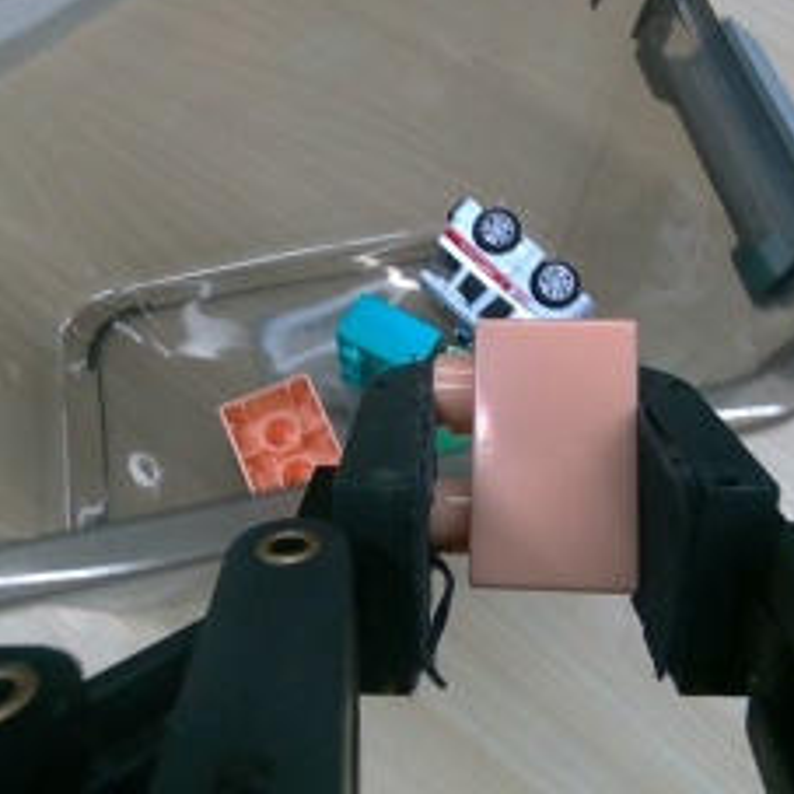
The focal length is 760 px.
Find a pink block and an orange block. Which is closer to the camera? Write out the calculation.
Pink block: at (554, 533), depth ≈ 9.1 cm
Orange block: at (274, 421), depth ≈ 25.4 cm
Comparison: 9.1 < 25.4
Closer to the camera: pink block
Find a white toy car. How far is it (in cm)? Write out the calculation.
Pixel: (491, 278)
Opposite edges: (458, 326), (537, 247)
Apparent span = sqrt((537 - 458)^2 + (326 - 247)^2) = 112 px
Real span ≈ 3.9 cm
Distance from the camera = focal length * real span / apparent span = 760 * 3.9 / 112 = 26.5 cm
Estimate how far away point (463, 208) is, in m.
0.269
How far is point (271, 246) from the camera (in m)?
0.311
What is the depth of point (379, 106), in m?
0.291
